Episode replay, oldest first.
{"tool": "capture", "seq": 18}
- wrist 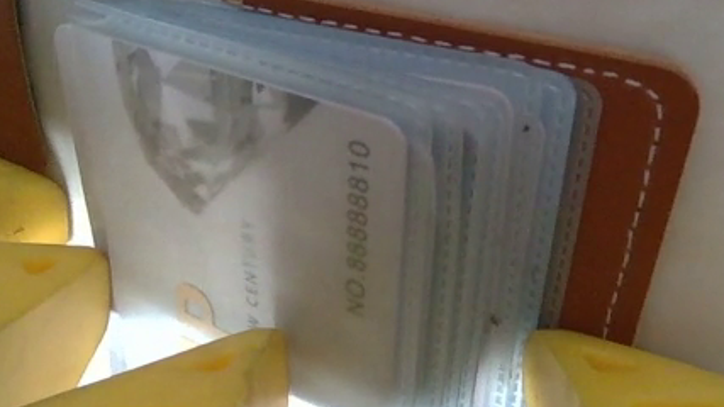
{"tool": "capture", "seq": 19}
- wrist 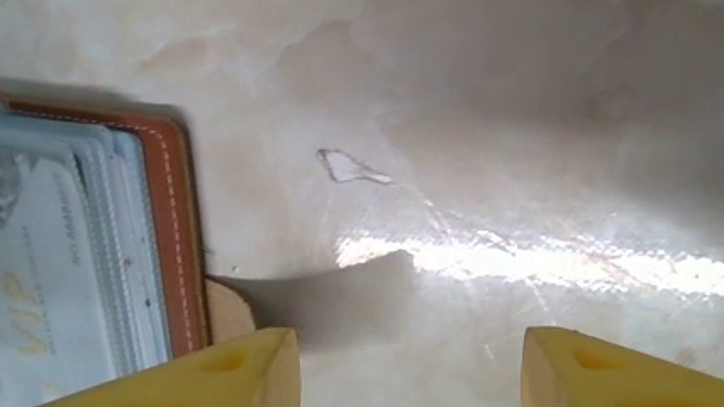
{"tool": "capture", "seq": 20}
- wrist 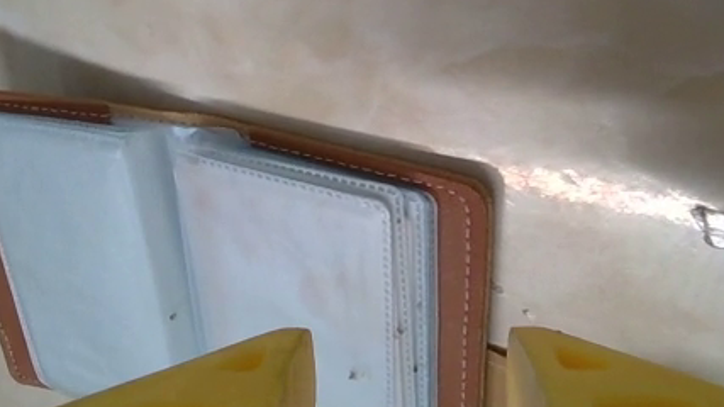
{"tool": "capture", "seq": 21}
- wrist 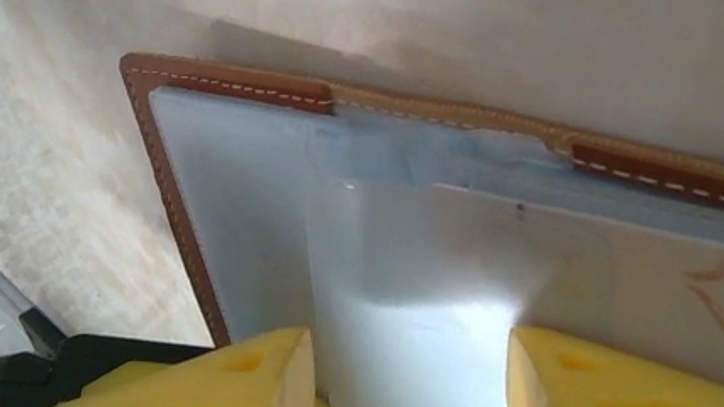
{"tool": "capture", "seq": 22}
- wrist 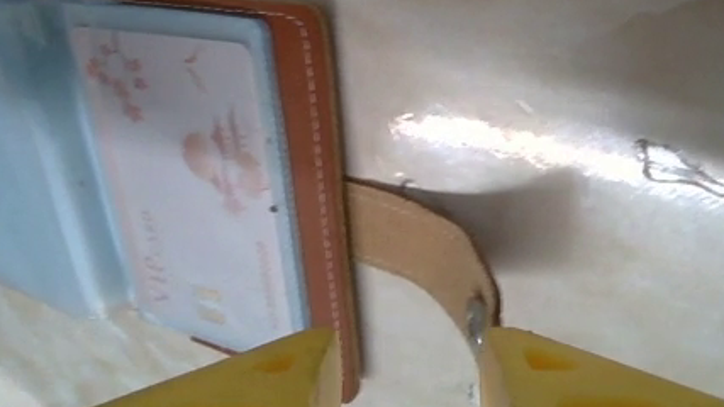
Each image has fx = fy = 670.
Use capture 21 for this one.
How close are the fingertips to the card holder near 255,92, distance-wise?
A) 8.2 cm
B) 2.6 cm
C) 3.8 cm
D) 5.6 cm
D
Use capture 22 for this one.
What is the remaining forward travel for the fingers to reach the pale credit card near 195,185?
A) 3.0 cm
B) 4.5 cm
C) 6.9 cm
C
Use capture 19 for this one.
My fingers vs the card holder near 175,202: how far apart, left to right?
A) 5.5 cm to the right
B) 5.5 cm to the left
B
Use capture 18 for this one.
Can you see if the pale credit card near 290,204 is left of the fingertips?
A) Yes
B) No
A
